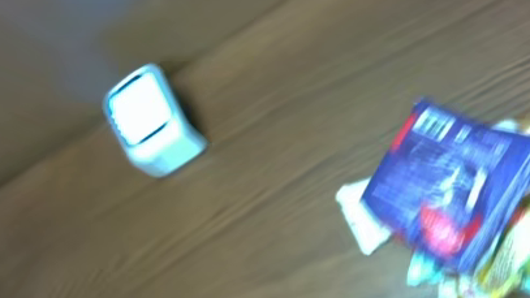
Prompt: What is the distance between the camera and the purple packet?
Response: 348 millimetres.

Prompt: To pick up the purple packet, how wide is it across?
Response: 120 millimetres.

